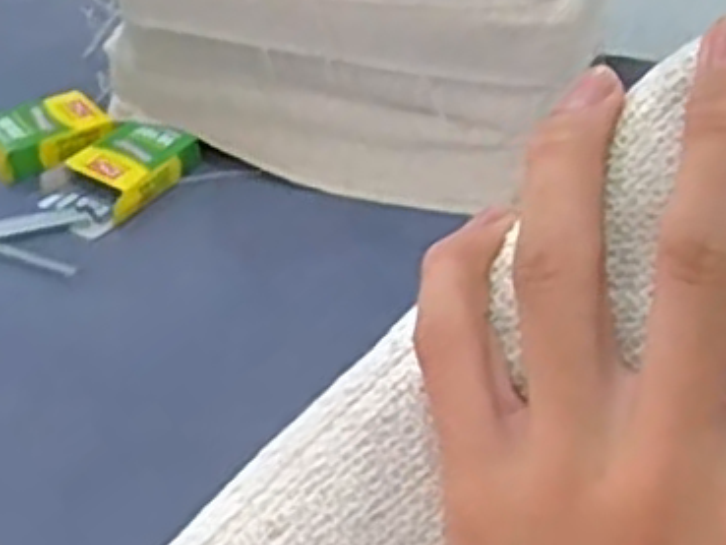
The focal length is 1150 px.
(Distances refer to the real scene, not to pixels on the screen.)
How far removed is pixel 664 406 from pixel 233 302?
0.848 meters

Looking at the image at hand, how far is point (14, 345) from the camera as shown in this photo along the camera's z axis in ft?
3.395

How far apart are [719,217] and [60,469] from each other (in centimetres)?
79.8

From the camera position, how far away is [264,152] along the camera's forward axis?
1.258 metres

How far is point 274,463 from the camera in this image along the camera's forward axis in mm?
290

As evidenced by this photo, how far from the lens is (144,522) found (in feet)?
3.011

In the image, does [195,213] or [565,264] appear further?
[195,213]

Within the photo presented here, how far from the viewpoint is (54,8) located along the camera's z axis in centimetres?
156.2

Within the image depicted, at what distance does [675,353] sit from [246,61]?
100.9 cm

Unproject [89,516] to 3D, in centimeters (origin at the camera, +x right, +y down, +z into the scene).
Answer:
(-20.6, 18.7, 92.2)

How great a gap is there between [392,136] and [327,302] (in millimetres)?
256

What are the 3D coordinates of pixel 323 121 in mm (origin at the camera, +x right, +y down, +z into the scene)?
(-37, -158, 1216)

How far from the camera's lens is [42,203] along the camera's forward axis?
1.187 m

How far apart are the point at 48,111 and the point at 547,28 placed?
0.551 meters

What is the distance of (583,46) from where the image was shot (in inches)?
43.78

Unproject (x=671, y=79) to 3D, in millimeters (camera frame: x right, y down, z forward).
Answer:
(70, -43, 252)

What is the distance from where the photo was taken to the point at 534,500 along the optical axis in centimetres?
23.9

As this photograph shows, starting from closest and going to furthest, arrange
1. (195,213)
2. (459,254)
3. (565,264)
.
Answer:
(565,264)
(459,254)
(195,213)

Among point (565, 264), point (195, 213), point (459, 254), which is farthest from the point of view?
point (195, 213)

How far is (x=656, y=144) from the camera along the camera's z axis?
250mm

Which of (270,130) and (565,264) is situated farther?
(270,130)

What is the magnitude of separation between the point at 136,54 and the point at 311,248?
32.1 cm
